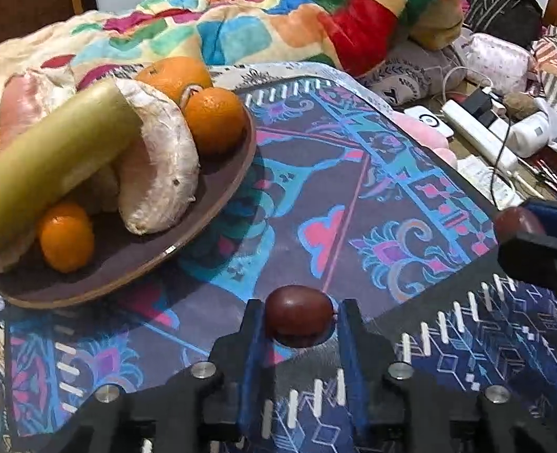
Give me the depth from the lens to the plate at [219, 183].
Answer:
15.6 centimetres
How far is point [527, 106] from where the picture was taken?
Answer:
53.4 centimetres
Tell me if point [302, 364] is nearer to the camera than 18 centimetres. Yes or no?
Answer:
Yes
